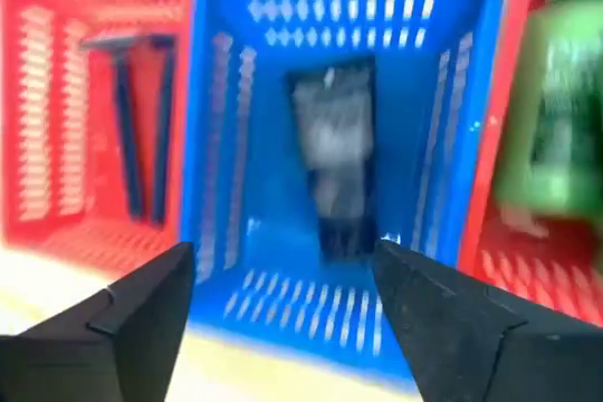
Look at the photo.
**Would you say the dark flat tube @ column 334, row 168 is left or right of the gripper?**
Measured against the claw, the dark flat tube @ column 334, row 168 lies right.

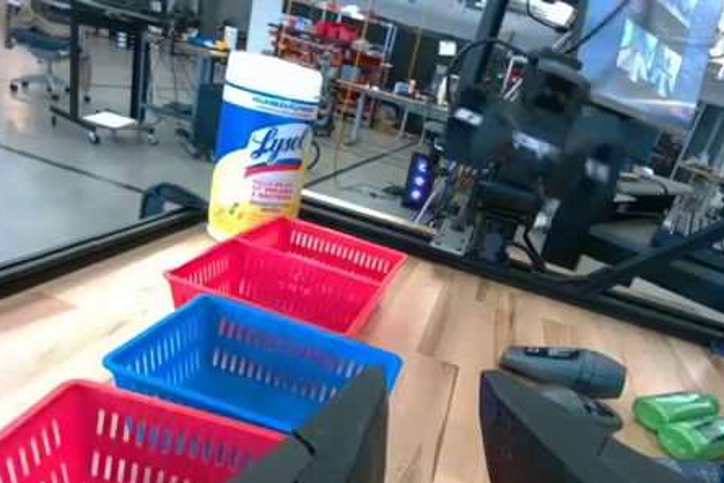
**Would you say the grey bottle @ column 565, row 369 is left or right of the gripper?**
Measured against the claw, the grey bottle @ column 565, row 369 lies right.

